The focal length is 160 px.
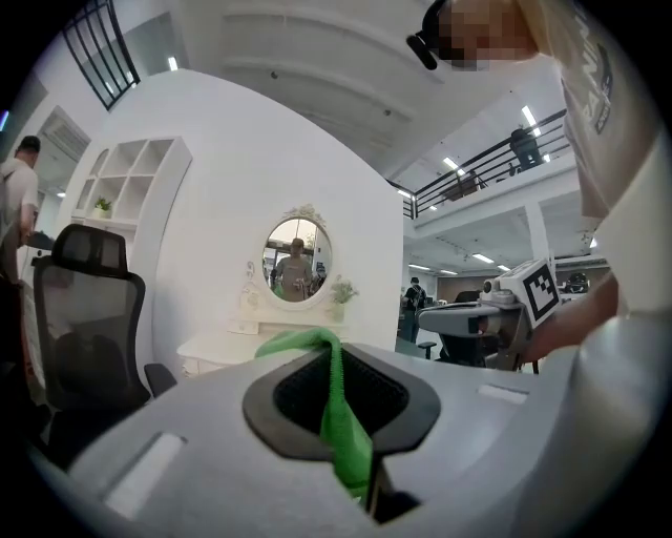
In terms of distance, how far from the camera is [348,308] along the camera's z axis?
111.6 centimetres

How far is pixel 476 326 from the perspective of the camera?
5.48 inches

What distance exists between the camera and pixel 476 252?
391.1 centimetres

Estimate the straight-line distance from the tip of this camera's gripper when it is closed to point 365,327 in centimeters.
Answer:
116.1

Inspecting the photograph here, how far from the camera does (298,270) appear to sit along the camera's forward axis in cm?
105.8

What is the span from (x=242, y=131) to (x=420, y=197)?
167.97 inches

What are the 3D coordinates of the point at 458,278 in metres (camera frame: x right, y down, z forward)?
(5.455, 0.552, 5.909)

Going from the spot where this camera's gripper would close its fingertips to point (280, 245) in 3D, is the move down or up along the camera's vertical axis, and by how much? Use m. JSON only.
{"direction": "up", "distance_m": 0.195}

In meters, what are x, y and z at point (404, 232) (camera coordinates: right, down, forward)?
(1.598, -0.766, 3.369)

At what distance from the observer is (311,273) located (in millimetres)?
1087

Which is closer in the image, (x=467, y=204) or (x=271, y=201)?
(x=271, y=201)

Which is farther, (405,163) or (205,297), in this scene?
(405,163)

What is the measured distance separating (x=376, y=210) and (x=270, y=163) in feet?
3.098

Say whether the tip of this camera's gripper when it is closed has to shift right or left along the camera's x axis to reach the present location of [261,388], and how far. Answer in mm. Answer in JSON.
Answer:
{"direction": "left", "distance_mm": 37}

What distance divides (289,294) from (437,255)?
516.7 centimetres

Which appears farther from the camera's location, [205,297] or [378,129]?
[378,129]

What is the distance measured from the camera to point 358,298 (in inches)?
45.68

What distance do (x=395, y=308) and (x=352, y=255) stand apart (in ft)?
2.013

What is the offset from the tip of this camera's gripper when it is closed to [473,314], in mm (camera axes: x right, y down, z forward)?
(153, 3, 34)

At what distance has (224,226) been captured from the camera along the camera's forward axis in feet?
2.948

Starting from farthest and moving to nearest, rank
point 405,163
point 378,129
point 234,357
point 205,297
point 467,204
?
1. point 405,163
2. point 378,129
3. point 467,204
4. point 205,297
5. point 234,357

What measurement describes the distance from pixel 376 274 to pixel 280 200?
915 mm

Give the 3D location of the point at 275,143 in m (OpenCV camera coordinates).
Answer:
(-0.474, -0.997, 1.047)

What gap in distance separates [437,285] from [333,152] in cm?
714.2

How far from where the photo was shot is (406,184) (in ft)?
16.922

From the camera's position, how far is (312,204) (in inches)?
43.29

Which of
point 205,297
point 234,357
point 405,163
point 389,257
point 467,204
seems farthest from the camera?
point 405,163
